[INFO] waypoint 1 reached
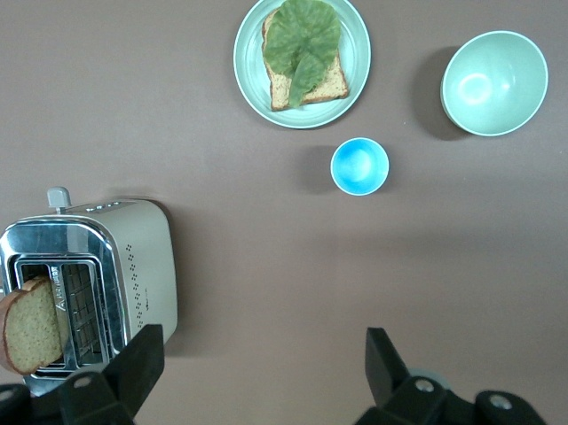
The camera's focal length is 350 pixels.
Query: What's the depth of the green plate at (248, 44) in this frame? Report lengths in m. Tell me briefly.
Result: 0.506 m, roughly.
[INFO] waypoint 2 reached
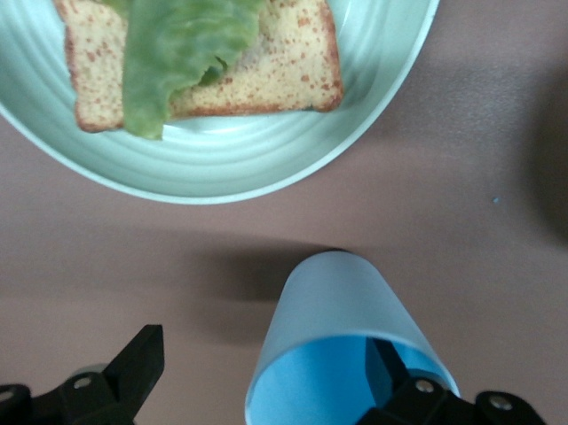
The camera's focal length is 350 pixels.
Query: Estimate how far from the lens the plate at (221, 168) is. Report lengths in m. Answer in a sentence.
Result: The depth is 0.165 m.
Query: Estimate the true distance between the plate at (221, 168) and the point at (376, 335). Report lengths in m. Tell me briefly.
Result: Roughly 0.101 m.
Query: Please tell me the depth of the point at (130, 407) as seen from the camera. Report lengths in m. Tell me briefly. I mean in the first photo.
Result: Estimated at 0.121 m.
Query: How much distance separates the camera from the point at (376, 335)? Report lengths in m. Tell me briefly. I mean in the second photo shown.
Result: Around 0.116 m.
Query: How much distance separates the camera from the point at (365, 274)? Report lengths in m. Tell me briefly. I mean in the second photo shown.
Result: Roughly 0.166 m.
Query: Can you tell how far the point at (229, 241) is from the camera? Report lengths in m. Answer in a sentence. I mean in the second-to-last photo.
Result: It's 0.576 m away.
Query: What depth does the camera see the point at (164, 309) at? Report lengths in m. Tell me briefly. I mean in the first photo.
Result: Somewhere near 0.527 m.
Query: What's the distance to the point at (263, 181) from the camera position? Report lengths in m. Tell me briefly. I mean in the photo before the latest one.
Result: Somewhere near 0.554 m.
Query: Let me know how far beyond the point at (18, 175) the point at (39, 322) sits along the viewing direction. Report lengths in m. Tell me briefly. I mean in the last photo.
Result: Roughly 0.033 m.
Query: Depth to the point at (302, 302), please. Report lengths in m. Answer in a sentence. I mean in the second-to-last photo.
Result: The camera is 0.587 m from the point at (302, 302).
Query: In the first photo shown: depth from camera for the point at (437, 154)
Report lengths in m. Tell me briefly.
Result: Around 0.528 m.
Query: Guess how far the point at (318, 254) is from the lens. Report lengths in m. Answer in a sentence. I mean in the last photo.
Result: It's 0.189 m away.
